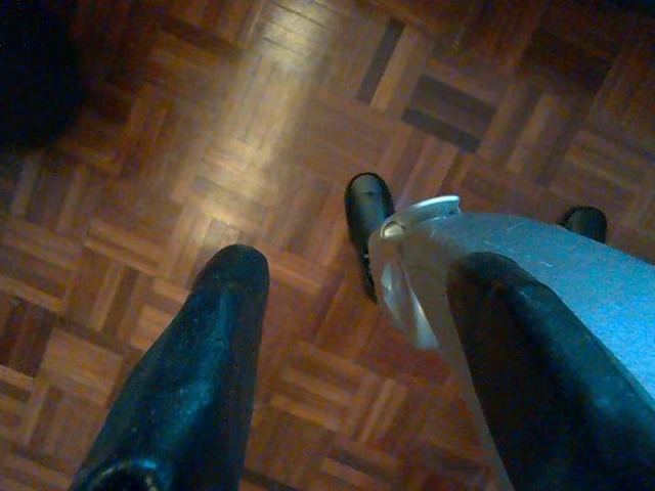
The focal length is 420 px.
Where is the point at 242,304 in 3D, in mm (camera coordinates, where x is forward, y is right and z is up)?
(73, -15, -11)

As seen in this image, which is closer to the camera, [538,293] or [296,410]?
[538,293]

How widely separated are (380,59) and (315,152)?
0.541 ft

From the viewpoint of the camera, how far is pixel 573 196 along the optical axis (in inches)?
25.08

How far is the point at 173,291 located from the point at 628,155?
73.8cm

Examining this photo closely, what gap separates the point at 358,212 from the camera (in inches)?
23.85

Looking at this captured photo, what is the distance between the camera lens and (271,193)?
0.641m

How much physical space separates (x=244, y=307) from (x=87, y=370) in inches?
30.16

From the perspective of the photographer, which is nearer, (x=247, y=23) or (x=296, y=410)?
(x=247, y=23)

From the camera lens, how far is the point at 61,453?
28.50 inches

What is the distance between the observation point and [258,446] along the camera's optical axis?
0.714 meters

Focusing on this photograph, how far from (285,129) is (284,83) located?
6.7 cm

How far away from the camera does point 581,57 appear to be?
609 mm

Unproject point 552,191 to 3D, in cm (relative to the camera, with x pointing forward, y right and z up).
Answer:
(63.6, 34.1, 8.0)

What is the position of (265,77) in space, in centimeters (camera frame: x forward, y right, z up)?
(61.6, -9.5, 24.7)

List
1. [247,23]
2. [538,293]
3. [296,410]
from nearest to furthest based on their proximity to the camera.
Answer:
1. [538,293]
2. [247,23]
3. [296,410]

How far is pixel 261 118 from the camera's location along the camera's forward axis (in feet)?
2.050

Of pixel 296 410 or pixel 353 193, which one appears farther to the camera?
pixel 296 410

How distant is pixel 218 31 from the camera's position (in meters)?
0.609

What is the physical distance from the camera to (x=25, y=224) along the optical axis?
665 millimetres

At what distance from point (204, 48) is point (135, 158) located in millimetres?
195

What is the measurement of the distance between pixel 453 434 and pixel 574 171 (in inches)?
18.45

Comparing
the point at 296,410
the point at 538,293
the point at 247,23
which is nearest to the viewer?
the point at 538,293
